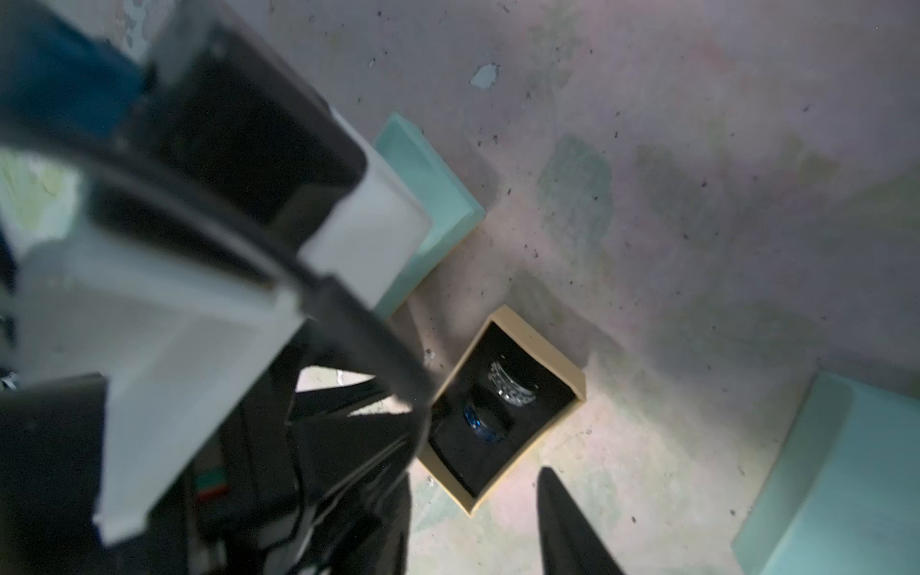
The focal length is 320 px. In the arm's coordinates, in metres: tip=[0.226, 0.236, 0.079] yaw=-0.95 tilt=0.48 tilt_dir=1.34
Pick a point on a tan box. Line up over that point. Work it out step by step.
Tan box: pixel (538, 348)
Where the gripper would land: (508, 397)
Error right in the picture ≈ 0.013 m
Error up in the picture ≈ 0.025 m
Picture right, in the arm's axes = (cos(yaw), sin(yaw)) = (cos(-0.95), sin(-0.95)) = (0.582, -0.813)
Picture up, in the arm's axes = (-sin(yaw), cos(yaw)) = (0.813, 0.582)
Move = error right × picture right + error up × picture up = 0.013 × (0.582, -0.813) + 0.025 × (0.813, 0.582) = (0.028, 0.004) m
New position = tip + move = (0.226, 0.236) + (0.028, 0.004) = (0.254, 0.240) m
Distance to move = √(0.028² + 0.004²) = 0.028 m
Lined up before the move (within 0.02 m)? 0.028 ≥ 0.02, so no
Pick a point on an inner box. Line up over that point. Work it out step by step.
Inner box: pixel (493, 416)
Where the gripper would land: (508, 397)
Error right in the picture ≈ -0.008 m
Error up in the picture ≈ -0.011 m
Picture right, in the arm's axes = (cos(yaw), sin(yaw)) = (cos(-0.95), sin(-0.95)) = (0.582, -0.813)
Picture up, in the arm's axes = (-sin(yaw), cos(yaw)) = (0.813, 0.582)
Move = error right × picture right + error up × picture up = -0.008 × (0.582, -0.813) + (-0.011) × (0.813, 0.582) = (-0.014, 0.000) m
New position = tip + move = (0.226, 0.236) + (-0.014, 0.000) = (0.212, 0.236) m
Distance to move = √((-0.014)² + 0.000²) = 0.014 m
Lined up before the move (within 0.02 m)? 0.014 < 0.02, so yes
